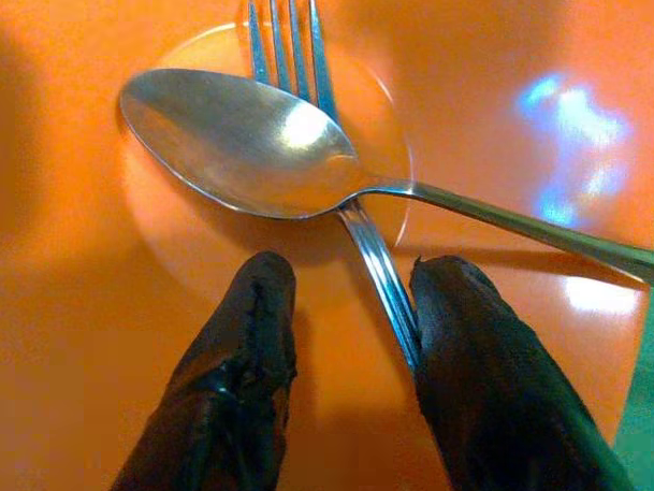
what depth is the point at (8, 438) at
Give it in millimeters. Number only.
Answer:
92
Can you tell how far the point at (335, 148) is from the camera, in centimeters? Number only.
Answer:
12.3
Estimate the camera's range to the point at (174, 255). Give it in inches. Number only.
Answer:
4.6
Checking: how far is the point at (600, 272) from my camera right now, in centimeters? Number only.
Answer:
11.5
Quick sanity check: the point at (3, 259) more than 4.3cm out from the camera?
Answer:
yes
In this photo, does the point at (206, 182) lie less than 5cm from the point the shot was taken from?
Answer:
no
